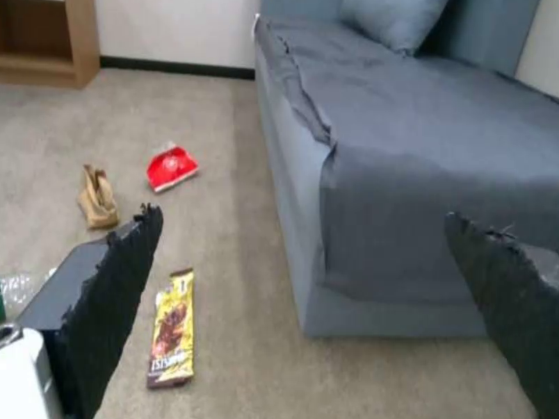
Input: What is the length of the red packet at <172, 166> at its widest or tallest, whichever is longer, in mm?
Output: 144
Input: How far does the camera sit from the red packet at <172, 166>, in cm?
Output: 102.1
